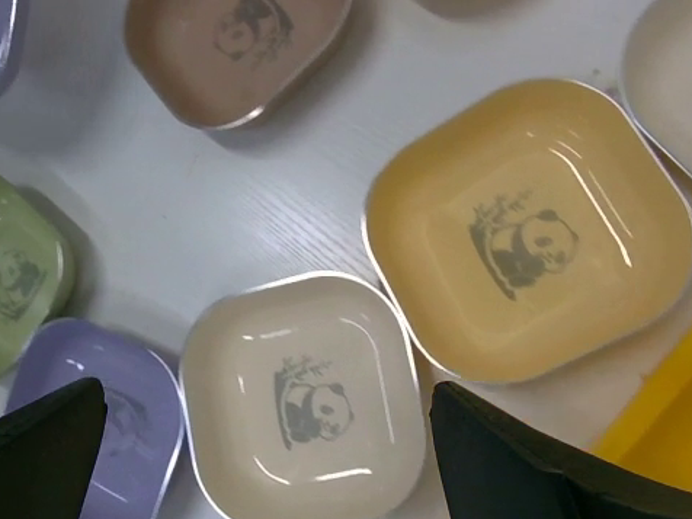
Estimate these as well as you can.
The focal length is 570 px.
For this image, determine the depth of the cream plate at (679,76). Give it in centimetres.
29.8 cm.

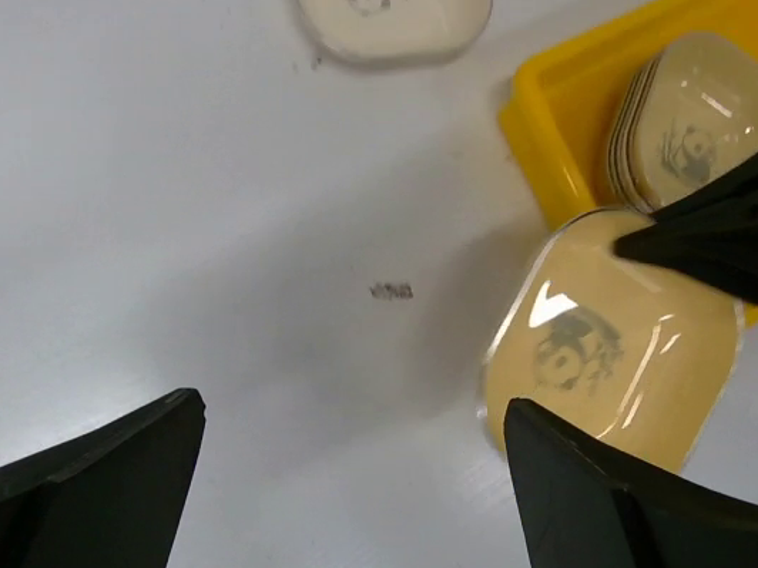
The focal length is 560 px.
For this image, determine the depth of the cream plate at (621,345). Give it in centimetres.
31.9 cm.

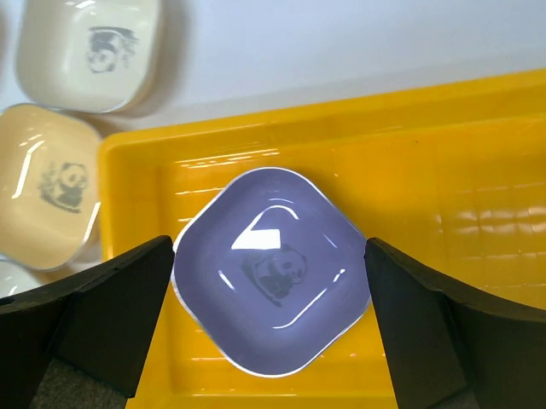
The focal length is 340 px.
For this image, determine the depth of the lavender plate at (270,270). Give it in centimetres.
29.0 cm.

